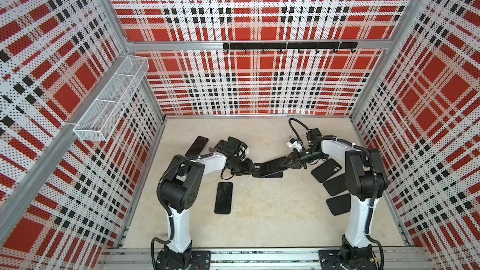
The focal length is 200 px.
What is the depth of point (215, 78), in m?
1.079
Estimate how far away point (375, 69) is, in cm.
101.4
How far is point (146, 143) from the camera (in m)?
1.120
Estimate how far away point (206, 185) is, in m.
0.955
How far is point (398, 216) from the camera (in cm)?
90.4
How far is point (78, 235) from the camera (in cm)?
66.7
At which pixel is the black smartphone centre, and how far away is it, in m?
(223, 205), 0.883 m
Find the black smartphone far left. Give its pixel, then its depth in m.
(200, 142), 1.117 m
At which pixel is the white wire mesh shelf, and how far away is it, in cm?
(97, 123), 69.2 cm
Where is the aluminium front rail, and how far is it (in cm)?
(250, 269), 74.1 cm
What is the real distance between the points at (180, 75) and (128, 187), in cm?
60.3
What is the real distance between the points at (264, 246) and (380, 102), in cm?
88.5
